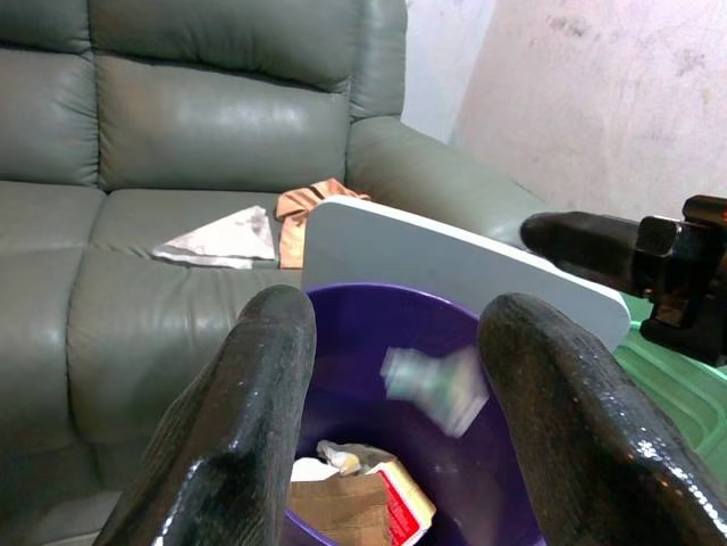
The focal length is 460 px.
The surface at (x=332, y=87) has a depth from the camera of 110.1 centimeters.
Relative to the camera, the surface at (x=460, y=448) sits at a depth of 51.3 centimeters.
In this image, the depth of the surface at (x=282, y=30) is roughly 97.6 centimeters.
